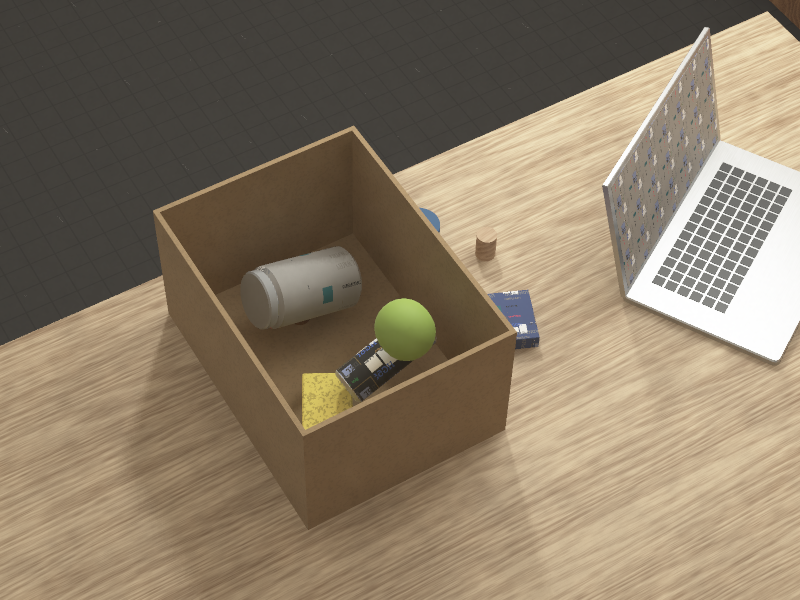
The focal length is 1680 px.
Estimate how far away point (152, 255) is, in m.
3.55
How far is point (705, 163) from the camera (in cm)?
251.7
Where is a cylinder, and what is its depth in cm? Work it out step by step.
Location: (486, 244)
Opposite edges: (484, 261), (487, 227)
Size in the image = sqrt((487 - 484)^2 + (261 - 227)^2) = 34 px
Actual size ≈ 5.0 cm
Depth = focal length * actual size / size in the image = 1680 * 5.0 / 34 = 247.1 cm
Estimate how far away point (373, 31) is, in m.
3.97
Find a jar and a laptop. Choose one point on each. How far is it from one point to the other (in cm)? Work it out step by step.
Jar: at (301, 288), depth ≈ 223.6 cm
Laptop: at (706, 222), depth ≈ 244.8 cm
Gap in the image plane ≈ 58.5 cm
Depth gap = 244.8 - 223.6 = 21.2 cm
Straight-line distance = sqrt(gap in the image plane^2 + depth gap^2) = sqrt(58.5^2 + 21.2^2) = 62.2 cm
